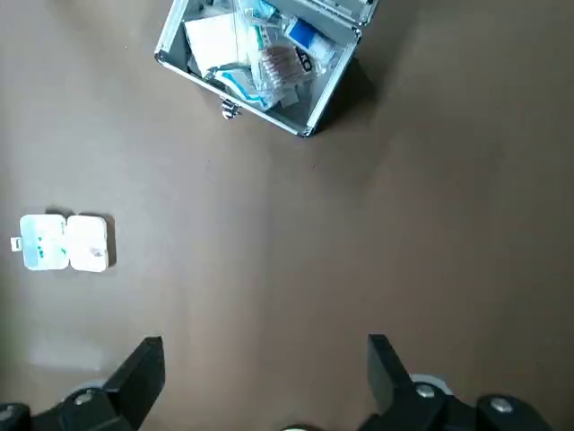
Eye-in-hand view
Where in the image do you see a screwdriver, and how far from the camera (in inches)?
I don't see a screwdriver.
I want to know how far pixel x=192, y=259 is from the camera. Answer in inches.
approx. 27 inches
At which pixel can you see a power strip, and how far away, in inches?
I can't tell, because I don't see any power strip.
